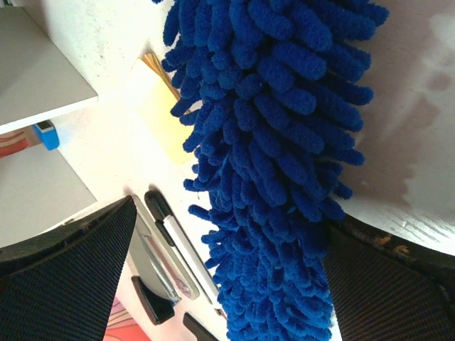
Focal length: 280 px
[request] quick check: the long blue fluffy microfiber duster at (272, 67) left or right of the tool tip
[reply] right
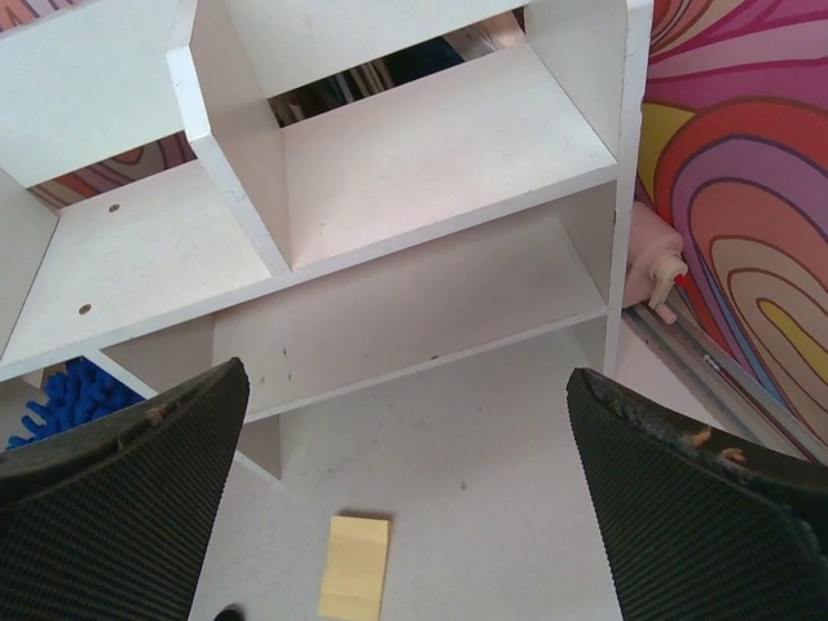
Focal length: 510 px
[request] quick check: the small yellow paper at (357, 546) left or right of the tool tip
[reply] left
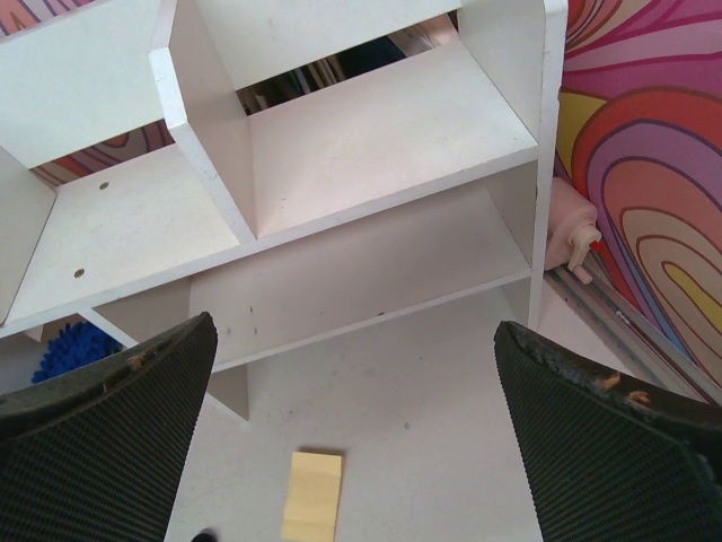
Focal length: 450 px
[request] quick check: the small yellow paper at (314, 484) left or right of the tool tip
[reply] left
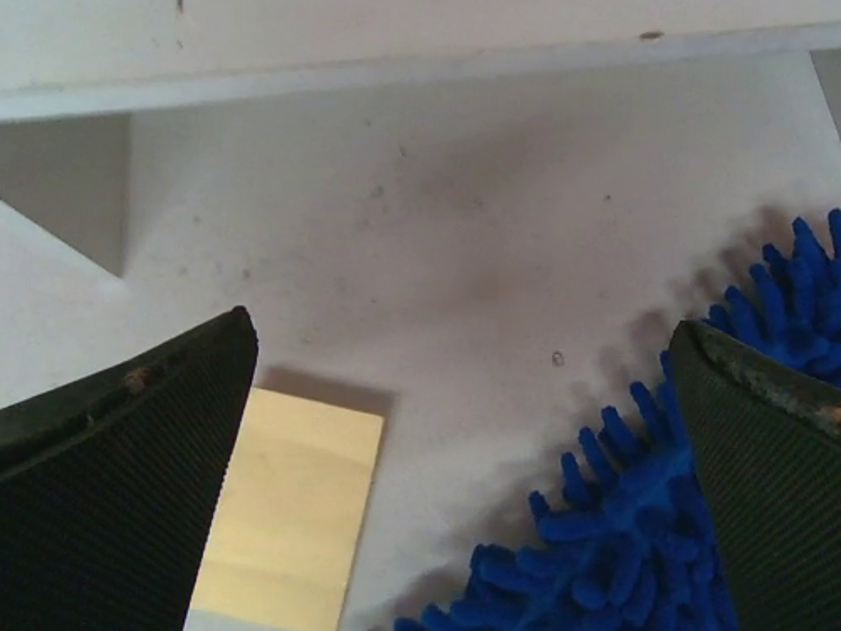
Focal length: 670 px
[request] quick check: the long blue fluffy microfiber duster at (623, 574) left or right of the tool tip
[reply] right
